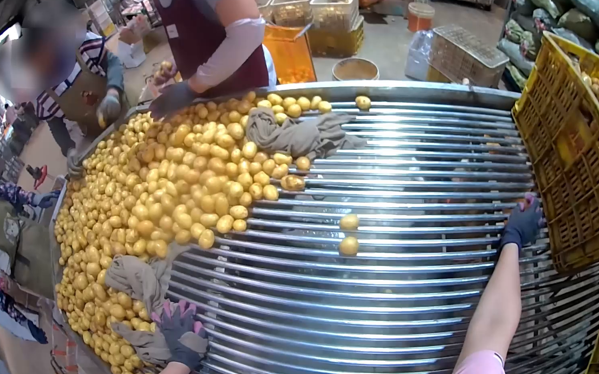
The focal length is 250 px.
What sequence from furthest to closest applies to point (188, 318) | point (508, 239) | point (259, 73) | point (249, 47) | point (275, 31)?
point (275, 31) → point (259, 73) → point (249, 47) → point (188, 318) → point (508, 239)

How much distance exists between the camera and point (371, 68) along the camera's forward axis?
4.813 ft

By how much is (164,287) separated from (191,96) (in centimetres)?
54.2

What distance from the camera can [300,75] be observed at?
1544mm

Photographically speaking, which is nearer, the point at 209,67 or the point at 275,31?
the point at 209,67

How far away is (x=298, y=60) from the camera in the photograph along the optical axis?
1.374 m

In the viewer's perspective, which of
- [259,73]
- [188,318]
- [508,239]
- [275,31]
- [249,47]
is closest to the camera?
[508,239]

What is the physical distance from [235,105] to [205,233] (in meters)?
0.370

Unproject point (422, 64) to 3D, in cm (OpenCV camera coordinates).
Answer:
(98.0, -96.9, 162.3)

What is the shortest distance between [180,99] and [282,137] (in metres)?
0.345

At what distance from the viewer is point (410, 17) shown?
2083 millimetres

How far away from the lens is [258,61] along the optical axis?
0.705 metres

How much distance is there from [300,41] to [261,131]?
2.910 ft

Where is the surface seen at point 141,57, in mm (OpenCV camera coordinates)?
(-2392, -1872, 2755)

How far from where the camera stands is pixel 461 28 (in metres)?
1.220

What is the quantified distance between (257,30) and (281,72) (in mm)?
1048

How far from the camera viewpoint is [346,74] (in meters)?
1.463

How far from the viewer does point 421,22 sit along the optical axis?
199.8 centimetres

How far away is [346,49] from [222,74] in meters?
1.791

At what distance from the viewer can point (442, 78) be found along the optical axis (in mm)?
1531

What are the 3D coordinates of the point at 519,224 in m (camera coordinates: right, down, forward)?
(0.459, 0.090, 0.362)

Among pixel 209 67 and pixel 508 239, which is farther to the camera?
pixel 209 67

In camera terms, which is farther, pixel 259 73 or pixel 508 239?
pixel 259 73
